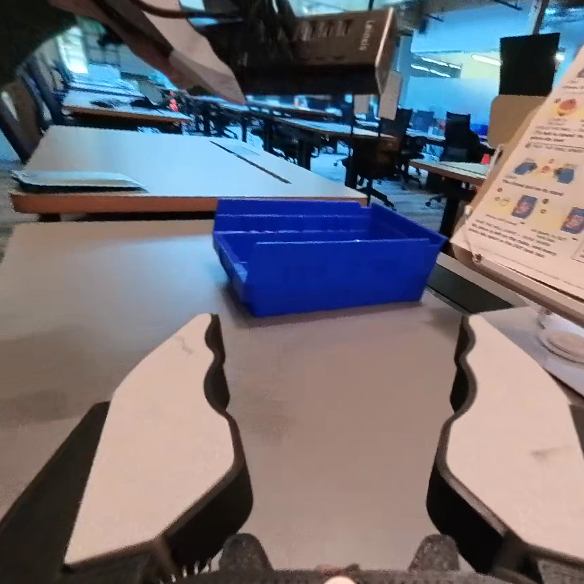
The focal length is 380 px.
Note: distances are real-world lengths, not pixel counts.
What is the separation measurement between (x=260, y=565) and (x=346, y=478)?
0.25 metres

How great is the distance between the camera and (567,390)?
1.266 ft

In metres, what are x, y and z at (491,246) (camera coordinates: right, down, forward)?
(0.248, -0.053, 0.446)

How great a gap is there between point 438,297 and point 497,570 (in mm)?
585

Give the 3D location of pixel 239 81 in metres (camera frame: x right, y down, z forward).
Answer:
(-0.034, -0.153, 0.314)

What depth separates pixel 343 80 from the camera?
0.909ft

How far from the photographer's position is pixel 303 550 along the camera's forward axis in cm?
22.6

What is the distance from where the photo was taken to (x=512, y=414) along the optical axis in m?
0.08

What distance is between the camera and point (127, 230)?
0.77 meters

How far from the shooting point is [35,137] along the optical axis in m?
4.15

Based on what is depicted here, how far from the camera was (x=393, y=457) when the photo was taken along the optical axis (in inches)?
11.61

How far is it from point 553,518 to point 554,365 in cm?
46.9

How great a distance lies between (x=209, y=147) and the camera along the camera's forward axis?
167.9 cm

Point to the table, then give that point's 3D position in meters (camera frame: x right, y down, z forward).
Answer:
(342,398), at (0.054, 0.108, 0.361)
